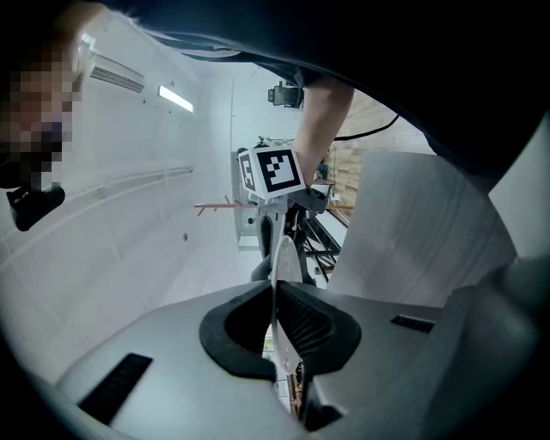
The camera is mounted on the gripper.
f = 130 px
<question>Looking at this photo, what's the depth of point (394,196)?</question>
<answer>11.7in.</answer>
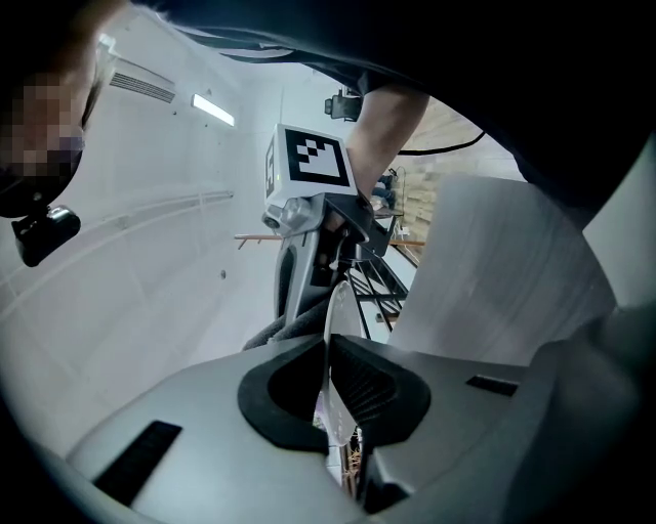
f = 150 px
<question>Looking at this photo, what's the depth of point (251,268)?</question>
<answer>171.5in.</answer>
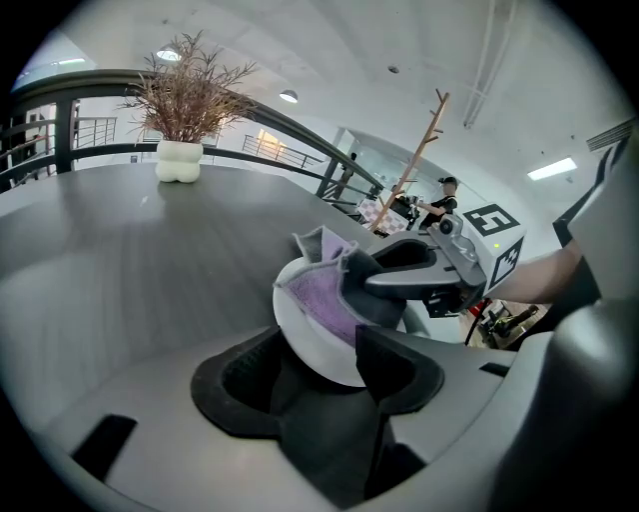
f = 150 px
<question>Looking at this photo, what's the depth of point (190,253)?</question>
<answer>5.0in.</answer>
